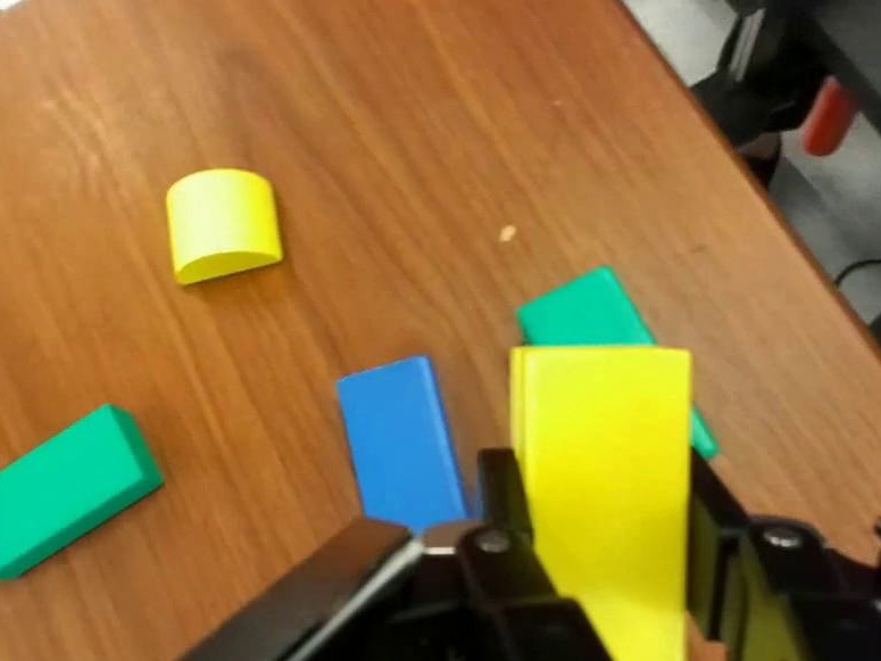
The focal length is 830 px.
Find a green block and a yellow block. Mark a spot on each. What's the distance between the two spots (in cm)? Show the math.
Green block: pixel (86, 473), depth ~ 25.6 cm
Yellow block: pixel (217, 200), depth ~ 27.2 cm
Gap in the image plane ~ 9.5 cm
Depth gap = 27.2 - 25.6 = 1.6 cm
Total distance = sqrt(gap in the image plane**2 + depth gap**2) = sqrt(9.5**2 + 1.6**2) = 9.6 cm
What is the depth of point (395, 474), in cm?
24.2
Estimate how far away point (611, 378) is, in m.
0.152
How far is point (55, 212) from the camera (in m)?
0.307
